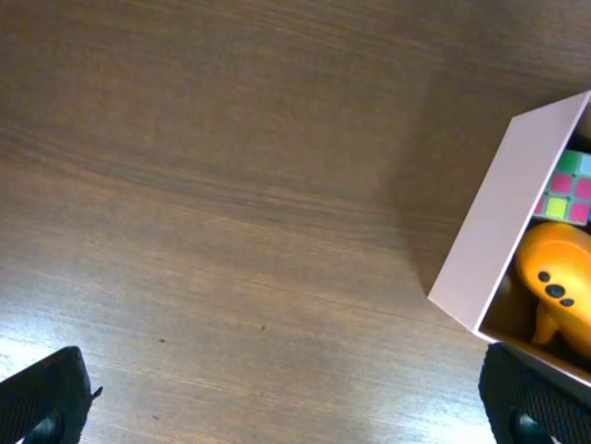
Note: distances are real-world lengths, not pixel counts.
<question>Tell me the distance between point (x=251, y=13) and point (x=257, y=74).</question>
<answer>Point (x=257, y=74) lies at a distance from point (x=251, y=13) of about 0.057 m.</answer>
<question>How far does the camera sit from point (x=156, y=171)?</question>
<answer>Measured from the camera, point (x=156, y=171) is 0.391 m away.</answer>
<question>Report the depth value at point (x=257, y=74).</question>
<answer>The distance from the camera to point (x=257, y=74) comes out to 0.385 m.</answer>
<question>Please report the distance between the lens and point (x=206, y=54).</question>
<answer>In this image, the depth of point (x=206, y=54) is roughly 0.385 m.</answer>
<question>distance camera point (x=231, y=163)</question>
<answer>The camera sees point (x=231, y=163) at a depth of 0.389 m.</answer>
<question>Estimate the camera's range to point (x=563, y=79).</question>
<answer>From the viewpoint of this photo, point (x=563, y=79) is 0.381 m away.</answer>
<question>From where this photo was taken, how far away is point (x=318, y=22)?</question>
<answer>Looking through the camera, point (x=318, y=22) is about 0.382 m away.</answer>
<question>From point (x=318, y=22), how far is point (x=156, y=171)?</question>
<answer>Taking depth into account, point (x=318, y=22) and point (x=156, y=171) are 0.206 m apart.</answer>
